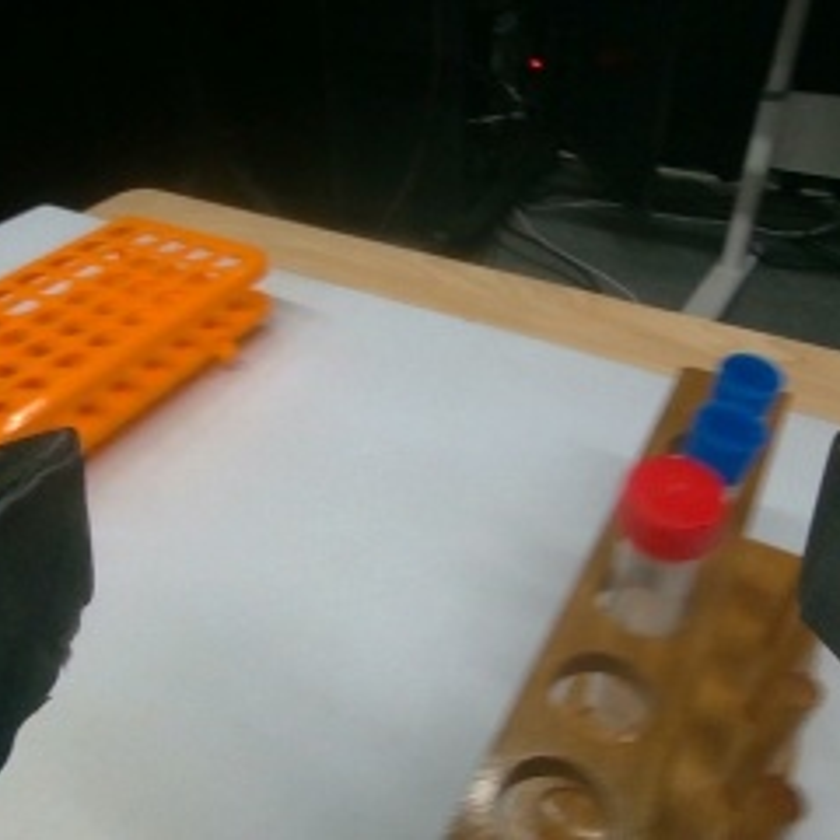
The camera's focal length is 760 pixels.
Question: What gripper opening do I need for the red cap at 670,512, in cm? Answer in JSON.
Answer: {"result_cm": 2.0}

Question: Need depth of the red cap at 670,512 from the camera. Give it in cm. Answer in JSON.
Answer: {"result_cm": 15.1}

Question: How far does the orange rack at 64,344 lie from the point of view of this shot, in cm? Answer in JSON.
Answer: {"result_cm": 37.0}

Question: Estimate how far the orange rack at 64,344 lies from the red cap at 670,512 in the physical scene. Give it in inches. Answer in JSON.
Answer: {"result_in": 12.1}

